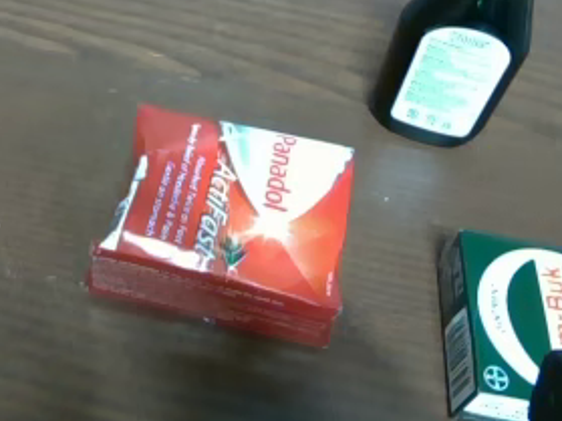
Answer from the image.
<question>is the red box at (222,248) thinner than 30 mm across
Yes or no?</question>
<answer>no</answer>
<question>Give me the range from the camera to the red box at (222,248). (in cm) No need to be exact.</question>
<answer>22 cm</answer>
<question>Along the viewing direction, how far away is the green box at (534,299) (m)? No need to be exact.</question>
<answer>0.22 m</answer>
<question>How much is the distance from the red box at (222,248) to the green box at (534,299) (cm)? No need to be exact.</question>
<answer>11 cm</answer>
